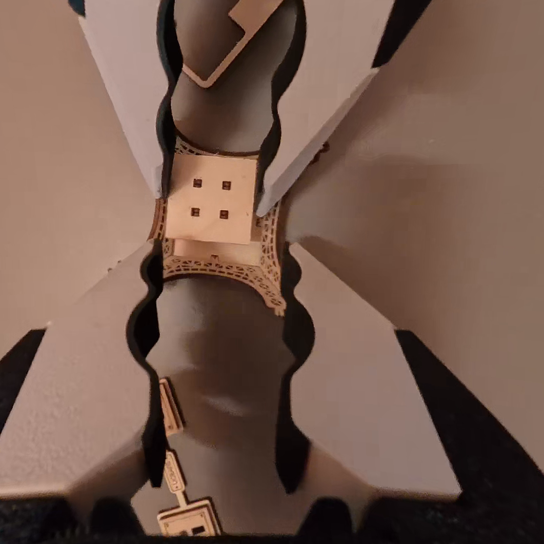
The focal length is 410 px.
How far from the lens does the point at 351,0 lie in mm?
100

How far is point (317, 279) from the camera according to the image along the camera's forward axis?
115 millimetres

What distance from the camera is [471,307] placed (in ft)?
0.619

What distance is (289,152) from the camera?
12.9cm

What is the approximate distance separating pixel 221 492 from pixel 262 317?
0.272 ft

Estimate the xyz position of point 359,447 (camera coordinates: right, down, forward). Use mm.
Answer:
(14, 29, 70)

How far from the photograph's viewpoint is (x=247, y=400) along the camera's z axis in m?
0.182

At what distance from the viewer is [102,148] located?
0.173m

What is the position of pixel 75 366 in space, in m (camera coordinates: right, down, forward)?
(-0.040, 0.019, 0.079)

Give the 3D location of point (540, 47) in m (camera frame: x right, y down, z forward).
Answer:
(0.106, -0.090, 0.186)

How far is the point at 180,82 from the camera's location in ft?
0.572

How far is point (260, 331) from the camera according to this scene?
0.182 m

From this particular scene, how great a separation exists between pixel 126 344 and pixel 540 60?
0.199 meters

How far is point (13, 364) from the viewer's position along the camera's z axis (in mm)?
78
